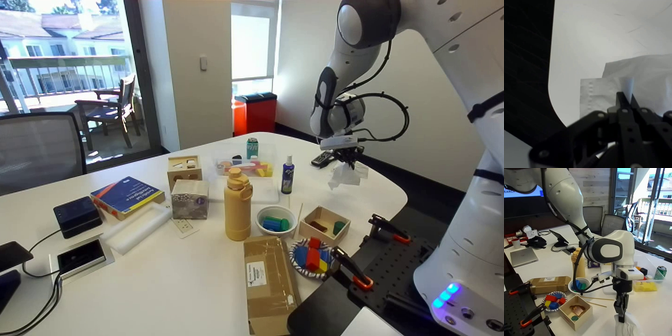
What's the camera's distance to the spot at (538, 131) (m)? Reply in plain English.

Relative to the camera, the spot at (538, 131) sits at a depth of 2.17 metres.

What's the camera's distance to the spot at (523, 147) (m)? Reply in plain English.

Relative to the camera, the spot at (523, 147) sits at a depth of 2.37 metres.

What's the camera's distance to the spot at (653, 13) (m)? Reply in plain English.

Relative to the camera, the spot at (653, 13) sits at a depth of 0.27 metres.

What's the camera's distance to the spot at (522, 153) (m)? Reply in plain English.

Relative to the camera, the spot at (522, 153) sits at a depth of 2.31 metres.

What's the camera's distance to the spot at (509, 74) (m)? Reply in plain English.

Relative to the camera, the spot at (509, 74) sits at a depth of 1.82 metres.

What's the camera's distance to the spot at (506, 159) (m)? Reply in plain English.

Relative to the camera, the spot at (506, 159) sits at a depth of 2.19 metres.

